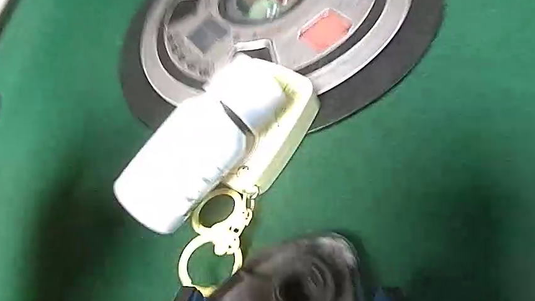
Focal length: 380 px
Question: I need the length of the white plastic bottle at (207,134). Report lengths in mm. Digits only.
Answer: 92

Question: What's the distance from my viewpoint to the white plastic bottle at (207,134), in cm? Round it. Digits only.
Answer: 16

